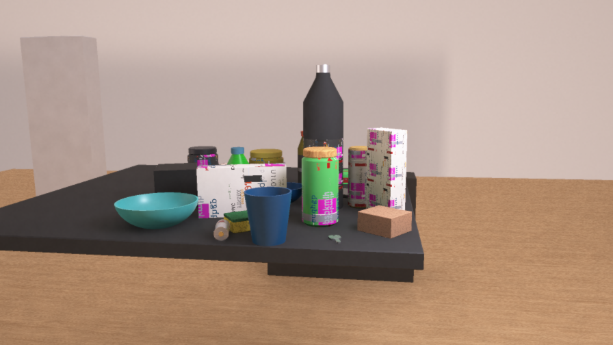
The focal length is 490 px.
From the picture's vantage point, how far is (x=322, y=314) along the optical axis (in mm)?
2168

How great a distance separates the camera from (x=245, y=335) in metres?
1.992

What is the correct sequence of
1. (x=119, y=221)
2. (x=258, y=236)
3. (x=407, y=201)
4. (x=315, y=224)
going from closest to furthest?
(x=258, y=236) < (x=315, y=224) < (x=119, y=221) < (x=407, y=201)

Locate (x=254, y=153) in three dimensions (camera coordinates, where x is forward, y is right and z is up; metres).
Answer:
(1.194, -0.127, 0.046)

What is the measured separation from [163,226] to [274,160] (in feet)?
1.162

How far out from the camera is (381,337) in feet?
6.437

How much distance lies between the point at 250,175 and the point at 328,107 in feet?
0.712

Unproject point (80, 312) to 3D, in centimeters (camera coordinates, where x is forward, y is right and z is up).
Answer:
(220.7, -101.8, -63.0)

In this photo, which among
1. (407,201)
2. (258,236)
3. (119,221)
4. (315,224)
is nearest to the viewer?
(258,236)

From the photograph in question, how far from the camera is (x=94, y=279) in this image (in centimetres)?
258.9

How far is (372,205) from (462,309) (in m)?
1.436

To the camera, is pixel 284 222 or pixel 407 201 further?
pixel 407 201

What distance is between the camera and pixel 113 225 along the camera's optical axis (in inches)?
37.85

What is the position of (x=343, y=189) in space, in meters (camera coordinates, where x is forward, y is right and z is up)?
(1.251, 0.095, -0.043)

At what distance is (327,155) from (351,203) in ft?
0.686

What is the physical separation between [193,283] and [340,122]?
1751 mm

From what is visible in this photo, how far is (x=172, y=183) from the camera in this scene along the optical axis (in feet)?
3.552

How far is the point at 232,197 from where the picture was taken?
1.010 m

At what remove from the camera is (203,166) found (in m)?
1.010

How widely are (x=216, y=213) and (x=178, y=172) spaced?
0.145m

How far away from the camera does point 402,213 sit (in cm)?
89.1

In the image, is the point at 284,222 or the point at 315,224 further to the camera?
the point at 315,224

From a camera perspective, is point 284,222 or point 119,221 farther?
point 119,221
